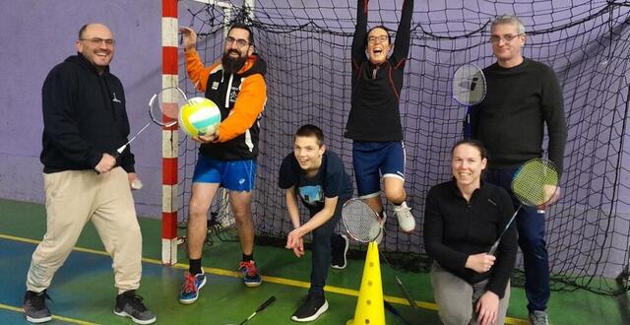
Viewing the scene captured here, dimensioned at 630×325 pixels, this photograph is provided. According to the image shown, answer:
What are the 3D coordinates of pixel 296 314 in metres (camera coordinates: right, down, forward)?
(-0.12, 1.04, 3.36)

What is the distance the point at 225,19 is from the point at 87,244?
263cm

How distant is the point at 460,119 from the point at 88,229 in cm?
405

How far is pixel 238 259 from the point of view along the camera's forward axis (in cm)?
452

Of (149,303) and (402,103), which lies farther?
(402,103)

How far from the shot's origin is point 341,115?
4.96 meters

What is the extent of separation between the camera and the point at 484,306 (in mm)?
2666

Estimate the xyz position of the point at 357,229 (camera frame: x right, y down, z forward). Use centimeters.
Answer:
(25, 40, 292)

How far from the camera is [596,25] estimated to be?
4.22 m

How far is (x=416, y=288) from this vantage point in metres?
4.00

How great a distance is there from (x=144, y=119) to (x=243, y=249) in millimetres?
2607

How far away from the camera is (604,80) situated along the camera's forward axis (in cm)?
423

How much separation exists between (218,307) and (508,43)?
8.63ft

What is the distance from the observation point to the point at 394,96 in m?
3.60

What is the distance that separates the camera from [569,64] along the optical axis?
4.31 meters

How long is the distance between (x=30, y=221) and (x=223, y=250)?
2.48 m

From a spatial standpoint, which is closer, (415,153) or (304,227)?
(304,227)

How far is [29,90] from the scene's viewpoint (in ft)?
20.7

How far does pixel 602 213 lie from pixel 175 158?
12.2 feet

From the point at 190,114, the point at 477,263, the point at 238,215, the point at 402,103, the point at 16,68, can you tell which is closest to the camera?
the point at 477,263

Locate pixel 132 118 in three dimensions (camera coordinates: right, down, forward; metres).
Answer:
(-2.17, -0.52, 5.84)

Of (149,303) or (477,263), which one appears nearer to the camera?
(477,263)

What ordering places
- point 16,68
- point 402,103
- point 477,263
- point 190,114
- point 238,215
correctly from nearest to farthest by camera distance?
point 477,263 < point 190,114 < point 238,215 < point 402,103 < point 16,68
